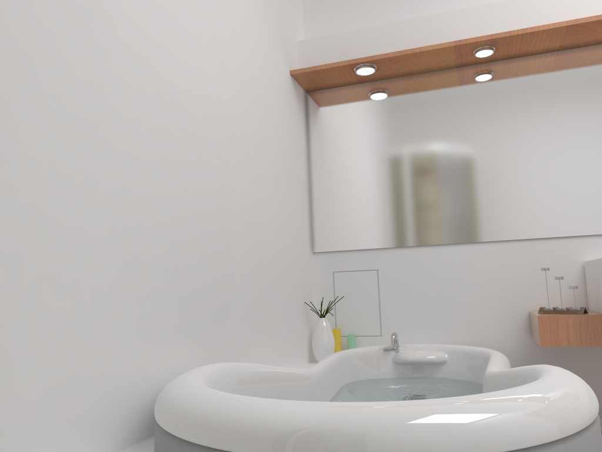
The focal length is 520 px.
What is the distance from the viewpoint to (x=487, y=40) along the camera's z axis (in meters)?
2.34

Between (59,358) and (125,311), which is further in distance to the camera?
(125,311)

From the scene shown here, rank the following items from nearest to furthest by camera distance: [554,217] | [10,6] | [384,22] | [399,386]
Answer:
[10,6], [399,386], [554,217], [384,22]

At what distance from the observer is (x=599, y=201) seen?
2362 mm

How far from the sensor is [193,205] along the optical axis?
1619mm

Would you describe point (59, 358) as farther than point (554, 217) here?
No

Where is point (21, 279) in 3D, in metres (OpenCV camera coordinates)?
(-0.53, 0.10, 0.99)

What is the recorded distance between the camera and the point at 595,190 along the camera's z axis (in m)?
2.37

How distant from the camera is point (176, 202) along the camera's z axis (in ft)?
5.01

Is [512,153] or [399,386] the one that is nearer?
[399,386]

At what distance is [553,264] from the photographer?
240cm

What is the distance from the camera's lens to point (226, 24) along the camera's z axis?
195cm

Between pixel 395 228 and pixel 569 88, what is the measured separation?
104cm

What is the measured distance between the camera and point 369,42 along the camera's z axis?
8.72 ft

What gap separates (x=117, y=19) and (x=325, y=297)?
5.81 feet

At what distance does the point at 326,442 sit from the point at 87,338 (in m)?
0.62

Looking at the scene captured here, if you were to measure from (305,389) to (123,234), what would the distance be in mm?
831

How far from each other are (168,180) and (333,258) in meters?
1.39

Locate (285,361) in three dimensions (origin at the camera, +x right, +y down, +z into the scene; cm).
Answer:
(-7, 59, 227)

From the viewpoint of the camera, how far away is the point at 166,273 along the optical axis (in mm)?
1451

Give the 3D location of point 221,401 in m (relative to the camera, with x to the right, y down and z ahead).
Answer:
(-0.15, 0.32, 0.96)

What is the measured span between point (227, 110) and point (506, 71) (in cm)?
147

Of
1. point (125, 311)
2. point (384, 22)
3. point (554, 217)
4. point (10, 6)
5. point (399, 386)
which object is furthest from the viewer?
point (384, 22)
